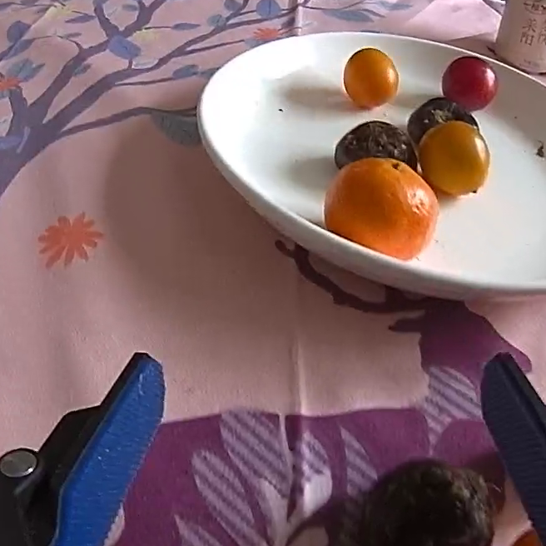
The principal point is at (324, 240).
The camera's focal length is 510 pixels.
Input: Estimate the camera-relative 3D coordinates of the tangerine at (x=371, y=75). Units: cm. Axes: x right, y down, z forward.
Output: 3.2, -9.9, 31.4
